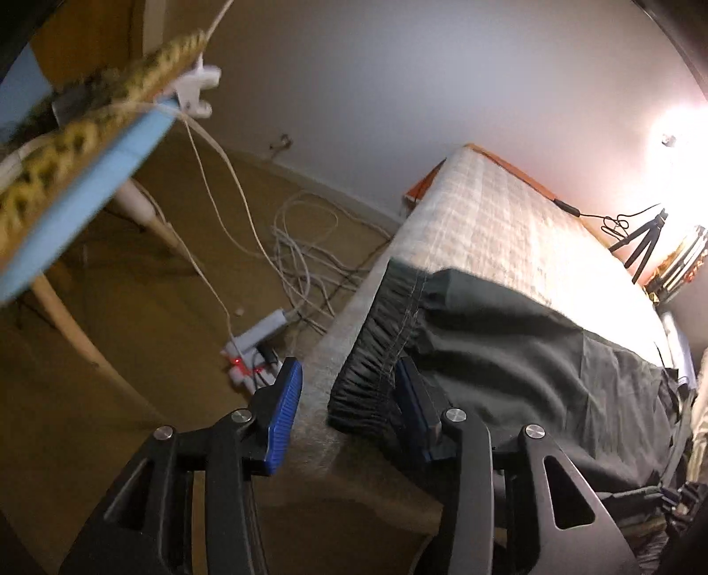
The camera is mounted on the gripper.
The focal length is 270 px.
In this image, which is closer: the spot at (325, 469) or the spot at (431, 84)?
The spot at (325, 469)
The spot at (374, 113) is further than the spot at (289, 498) by how much? (Unit: millimetres)
446 mm
Quick one: depth of the spot at (371, 347)? (Unit: millimetres)
149 mm
Tell me the distance from the camera to the spot at (300, 115). (Unit: millimetres)
650 mm
Distance of the spot at (224, 363) from the lens? (Unit: millimetres)
500 mm
